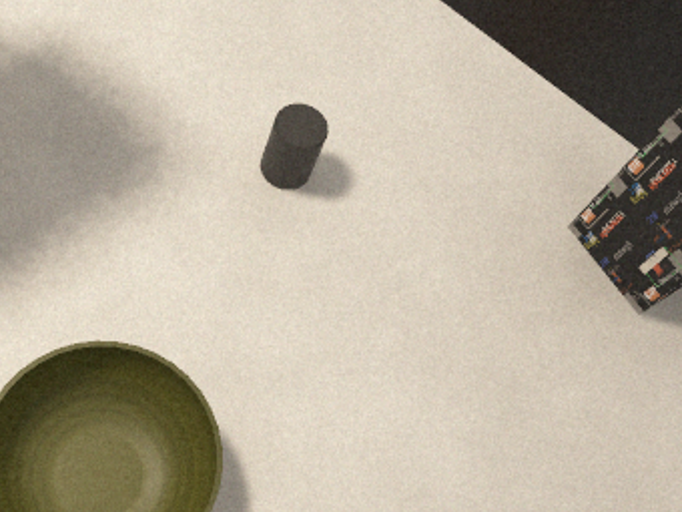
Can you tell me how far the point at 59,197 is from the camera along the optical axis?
0.622 metres

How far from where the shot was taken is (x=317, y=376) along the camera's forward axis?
0.613 metres

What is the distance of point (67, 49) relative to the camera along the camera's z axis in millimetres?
671

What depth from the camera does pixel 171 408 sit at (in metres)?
0.561

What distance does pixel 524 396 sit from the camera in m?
0.641

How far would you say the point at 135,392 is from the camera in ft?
1.852

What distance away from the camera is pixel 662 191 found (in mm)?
621
